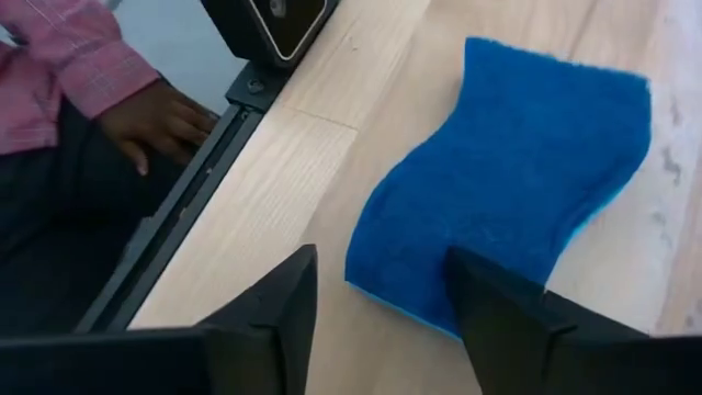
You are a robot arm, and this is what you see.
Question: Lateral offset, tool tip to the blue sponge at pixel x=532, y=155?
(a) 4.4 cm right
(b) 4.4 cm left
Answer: a

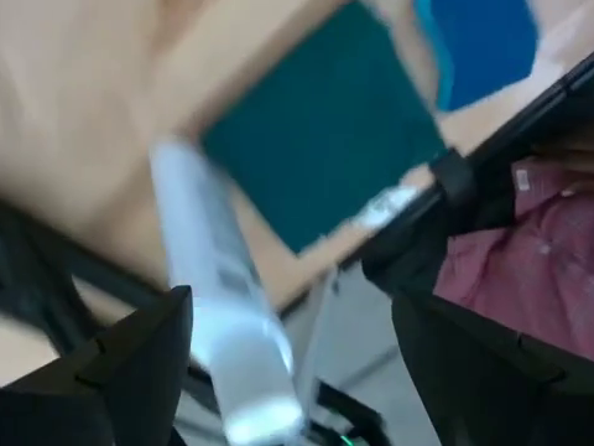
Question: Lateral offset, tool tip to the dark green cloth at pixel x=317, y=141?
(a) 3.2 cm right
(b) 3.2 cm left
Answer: a

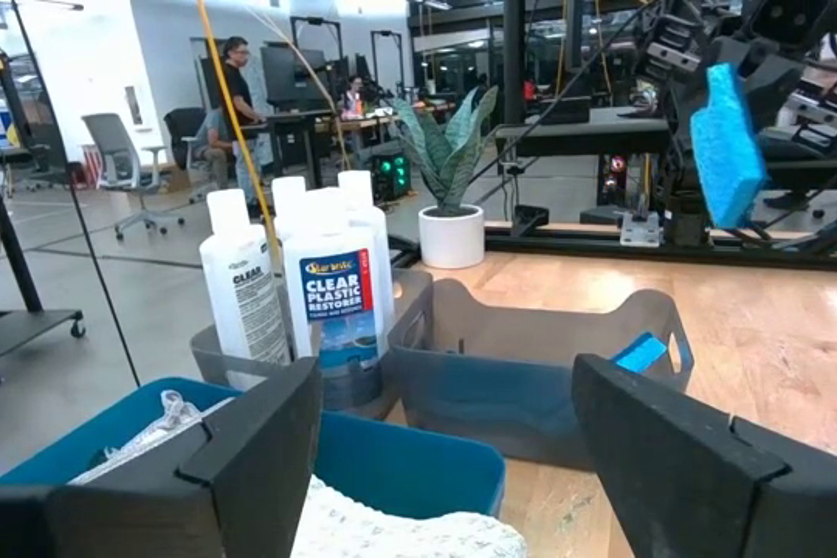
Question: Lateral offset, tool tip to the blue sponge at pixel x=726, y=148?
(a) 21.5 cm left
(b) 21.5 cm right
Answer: b

